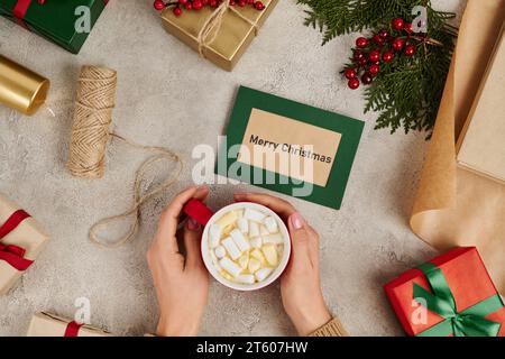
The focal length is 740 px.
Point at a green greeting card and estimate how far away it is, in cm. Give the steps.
Position in the image: (290, 147)
Endpoints: (227, 129), (351, 165)
Size in the image = sqrt((351 - 227)^2 + (165 - 129)^2) = 129 px
Actual size ≈ 14.3 cm
Depth = focal length * actual size / size in the image = 740 * 14.3 / 129 = 82.0 cm
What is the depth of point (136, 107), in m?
0.828
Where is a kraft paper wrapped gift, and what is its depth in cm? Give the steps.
Position in the image: (61, 328)
Endpoints: (30, 323), (110, 334)
Size in the image = sqrt((110 - 30)^2 + (334 - 323)^2) = 81 px
Actual size ≈ 8.4 cm
Depth = focal length * actual size / size in the image = 740 * 8.4 / 81 = 76.7 cm
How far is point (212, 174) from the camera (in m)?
0.822
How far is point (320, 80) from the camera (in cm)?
82.3
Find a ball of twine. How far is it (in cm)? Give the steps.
Position in the image: (97, 147)
Endpoints: (83, 66), (135, 232)
Size in the image = sqrt((135 - 83)^2 + (232 - 66)^2) = 174 px
Actual size ≈ 18.4 cm
Depth = focal length * actual size / size in the image = 740 * 18.4 / 174 = 78.3 cm
